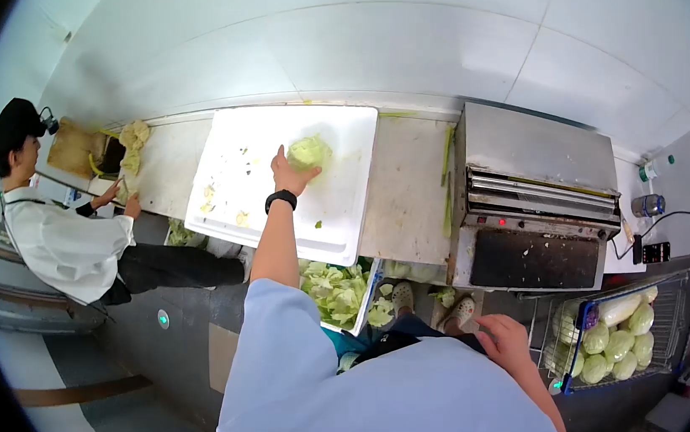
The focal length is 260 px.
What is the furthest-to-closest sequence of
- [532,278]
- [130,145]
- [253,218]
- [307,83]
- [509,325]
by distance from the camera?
1. [130,145]
2. [253,218]
3. [307,83]
4. [532,278]
5. [509,325]

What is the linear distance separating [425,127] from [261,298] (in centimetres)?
64.5

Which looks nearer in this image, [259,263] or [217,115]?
[259,263]

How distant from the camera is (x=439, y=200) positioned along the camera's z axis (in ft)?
2.222

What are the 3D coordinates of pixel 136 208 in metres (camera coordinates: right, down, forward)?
(-0.929, -0.018, 0.876)

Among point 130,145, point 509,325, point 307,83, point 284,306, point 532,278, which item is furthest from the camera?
point 130,145

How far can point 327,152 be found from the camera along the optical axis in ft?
2.221

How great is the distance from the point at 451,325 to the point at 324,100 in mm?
1198

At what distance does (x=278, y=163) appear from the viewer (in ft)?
2.025

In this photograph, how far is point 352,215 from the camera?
26.92 inches

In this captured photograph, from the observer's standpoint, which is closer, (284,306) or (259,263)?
(284,306)

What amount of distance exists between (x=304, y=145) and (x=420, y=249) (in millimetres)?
406

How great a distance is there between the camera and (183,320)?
1746 millimetres

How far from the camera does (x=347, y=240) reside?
26.19 inches

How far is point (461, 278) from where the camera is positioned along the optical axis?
540 mm

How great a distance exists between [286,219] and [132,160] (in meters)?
1.103

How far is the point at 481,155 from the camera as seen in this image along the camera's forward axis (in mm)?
506

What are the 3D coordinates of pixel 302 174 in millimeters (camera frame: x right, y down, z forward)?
(-98, -94, 585)

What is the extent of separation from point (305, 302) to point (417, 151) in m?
0.545

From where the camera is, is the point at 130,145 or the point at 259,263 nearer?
the point at 259,263

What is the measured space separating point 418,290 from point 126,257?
4.739ft

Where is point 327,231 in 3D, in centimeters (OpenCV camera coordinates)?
(-4.8, 4.1, 70.0)

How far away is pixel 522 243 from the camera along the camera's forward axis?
19.59 inches
